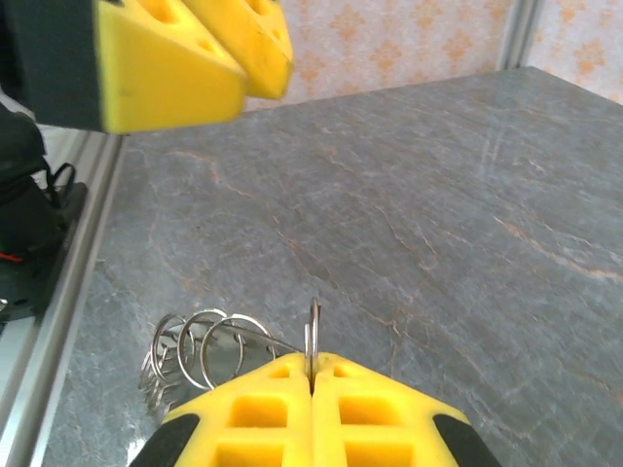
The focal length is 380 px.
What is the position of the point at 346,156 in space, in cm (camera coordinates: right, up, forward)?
(3.9, 9.4, 48.3)

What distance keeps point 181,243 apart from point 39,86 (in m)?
0.28

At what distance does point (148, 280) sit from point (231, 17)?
27.1 cm

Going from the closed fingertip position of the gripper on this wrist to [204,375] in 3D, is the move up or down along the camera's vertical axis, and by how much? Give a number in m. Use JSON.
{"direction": "down", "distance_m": 0.062}

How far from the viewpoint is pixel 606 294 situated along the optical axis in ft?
0.97

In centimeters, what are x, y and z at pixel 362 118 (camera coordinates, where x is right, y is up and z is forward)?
(7.0, 16.6, 56.3)

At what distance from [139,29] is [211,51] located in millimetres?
20

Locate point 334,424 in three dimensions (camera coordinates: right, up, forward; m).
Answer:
(0.003, -0.031, 0.061)

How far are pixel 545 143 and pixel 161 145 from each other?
51.5cm

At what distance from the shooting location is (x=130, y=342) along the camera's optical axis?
291 millimetres

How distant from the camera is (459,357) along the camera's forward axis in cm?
26.3

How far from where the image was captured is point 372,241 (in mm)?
358

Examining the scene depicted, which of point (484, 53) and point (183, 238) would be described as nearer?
point (183, 238)

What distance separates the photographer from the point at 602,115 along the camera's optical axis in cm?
52.5

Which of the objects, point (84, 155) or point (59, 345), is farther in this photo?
point (84, 155)

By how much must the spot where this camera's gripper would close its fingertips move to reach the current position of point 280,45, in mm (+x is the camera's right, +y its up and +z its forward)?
(-12, 98, 35)

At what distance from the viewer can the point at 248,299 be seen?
316 mm

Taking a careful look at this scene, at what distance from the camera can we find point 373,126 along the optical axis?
0.54 meters

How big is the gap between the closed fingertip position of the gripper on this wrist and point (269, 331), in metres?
0.20

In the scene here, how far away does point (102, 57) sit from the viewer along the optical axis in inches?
3.71

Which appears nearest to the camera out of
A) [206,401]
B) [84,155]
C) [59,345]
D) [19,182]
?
[206,401]

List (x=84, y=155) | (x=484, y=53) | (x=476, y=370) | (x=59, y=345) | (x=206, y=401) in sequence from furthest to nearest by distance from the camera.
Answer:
(x=484, y=53), (x=84, y=155), (x=59, y=345), (x=476, y=370), (x=206, y=401)

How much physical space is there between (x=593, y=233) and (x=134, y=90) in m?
0.39

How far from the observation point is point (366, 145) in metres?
0.50

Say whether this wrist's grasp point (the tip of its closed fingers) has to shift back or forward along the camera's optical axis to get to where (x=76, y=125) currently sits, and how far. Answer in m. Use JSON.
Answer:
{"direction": "forward", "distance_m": 0.018}

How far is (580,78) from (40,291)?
792 millimetres

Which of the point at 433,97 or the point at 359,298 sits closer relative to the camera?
the point at 359,298
